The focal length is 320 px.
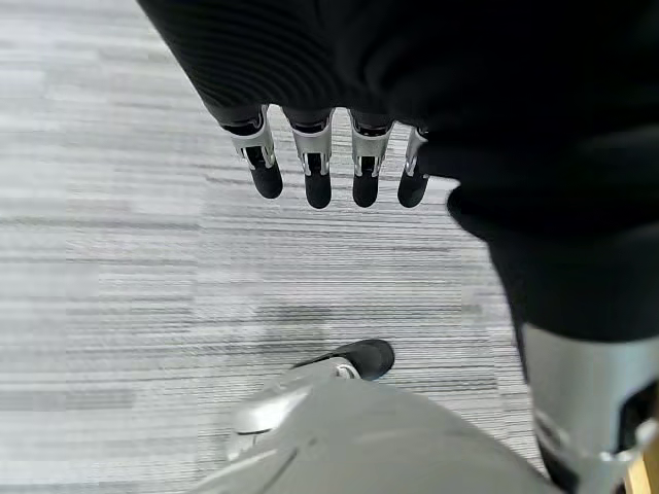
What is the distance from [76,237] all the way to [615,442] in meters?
0.709

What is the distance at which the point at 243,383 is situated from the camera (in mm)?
524

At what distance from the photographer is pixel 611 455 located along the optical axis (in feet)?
0.229

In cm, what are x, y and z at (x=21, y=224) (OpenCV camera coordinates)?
(-54.2, -7.2, 55.2)

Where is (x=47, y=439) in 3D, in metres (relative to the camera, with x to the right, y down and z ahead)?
(-0.429, 0.258, 0.476)

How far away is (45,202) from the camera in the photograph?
56.7cm

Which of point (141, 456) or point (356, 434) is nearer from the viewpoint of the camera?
point (356, 434)

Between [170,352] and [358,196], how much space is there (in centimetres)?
46.8

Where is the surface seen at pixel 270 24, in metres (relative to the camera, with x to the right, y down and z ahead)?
(-0.013, -0.049, 0.065)

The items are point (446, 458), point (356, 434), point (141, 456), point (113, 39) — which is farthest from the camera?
point (113, 39)

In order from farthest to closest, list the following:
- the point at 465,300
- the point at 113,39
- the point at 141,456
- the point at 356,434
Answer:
1. the point at 113,39
2. the point at 465,300
3. the point at 141,456
4. the point at 356,434

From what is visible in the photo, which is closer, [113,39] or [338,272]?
[338,272]

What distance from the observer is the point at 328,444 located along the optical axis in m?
0.139

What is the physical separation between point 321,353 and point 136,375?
0.294m

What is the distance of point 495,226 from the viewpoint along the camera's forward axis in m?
0.064

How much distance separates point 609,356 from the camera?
0.061m

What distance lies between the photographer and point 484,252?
2.153 ft

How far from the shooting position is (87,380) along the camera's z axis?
500 millimetres

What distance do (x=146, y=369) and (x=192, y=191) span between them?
1.052ft

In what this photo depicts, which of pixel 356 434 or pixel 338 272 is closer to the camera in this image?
pixel 356 434

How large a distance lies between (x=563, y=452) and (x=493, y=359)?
57.5 centimetres

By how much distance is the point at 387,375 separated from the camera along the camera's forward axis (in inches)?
21.82

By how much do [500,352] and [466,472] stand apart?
0.562m
